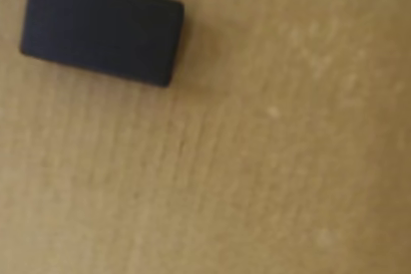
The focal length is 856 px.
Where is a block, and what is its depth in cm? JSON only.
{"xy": [102, 28], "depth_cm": 19.2}
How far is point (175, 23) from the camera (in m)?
0.192
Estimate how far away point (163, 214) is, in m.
0.216
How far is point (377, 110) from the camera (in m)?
0.214
